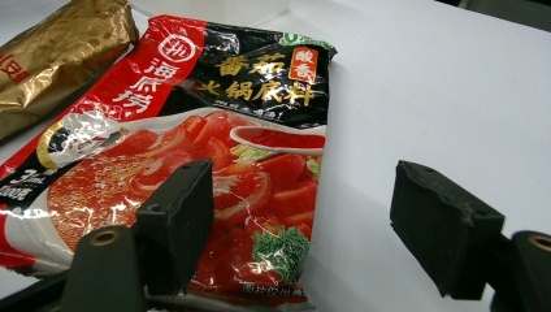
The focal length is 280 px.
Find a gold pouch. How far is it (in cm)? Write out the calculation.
Location: (57, 53)
Opposite edges: (34, 26), (76, 89)
Apparent span = √((76 - 34)² + (89 - 26)²) = 76 px
True span ≈ 5.0 cm
Distance = focal length × true span / apparent span = 280 × 5.0 / 76 = 18.4 cm
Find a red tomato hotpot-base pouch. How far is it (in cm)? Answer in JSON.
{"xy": [215, 130], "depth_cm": 14.1}
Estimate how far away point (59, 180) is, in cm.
10.9
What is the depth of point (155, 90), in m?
0.177
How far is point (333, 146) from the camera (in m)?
0.183
